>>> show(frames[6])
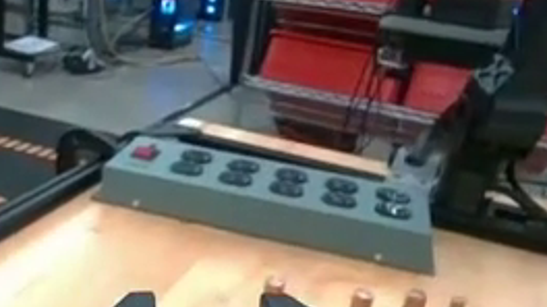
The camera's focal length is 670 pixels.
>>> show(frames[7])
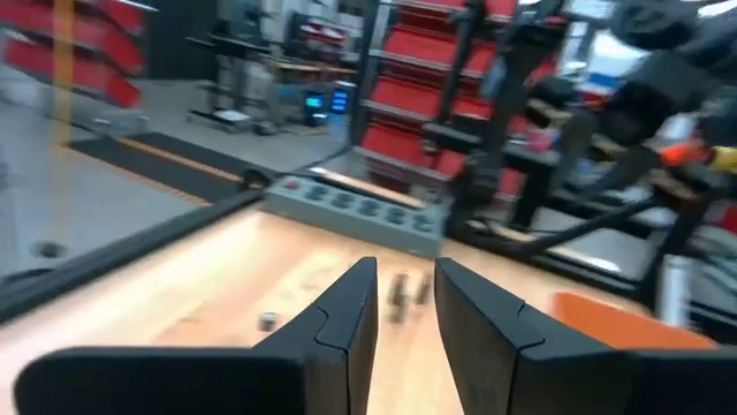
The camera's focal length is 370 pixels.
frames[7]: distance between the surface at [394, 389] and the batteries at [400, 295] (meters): 0.14
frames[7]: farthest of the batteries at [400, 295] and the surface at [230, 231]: surface at [230, 231]
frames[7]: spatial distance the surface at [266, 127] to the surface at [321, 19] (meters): 1.74
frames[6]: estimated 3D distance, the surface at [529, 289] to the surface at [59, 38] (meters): 5.19
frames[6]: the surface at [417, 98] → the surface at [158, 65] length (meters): 2.95
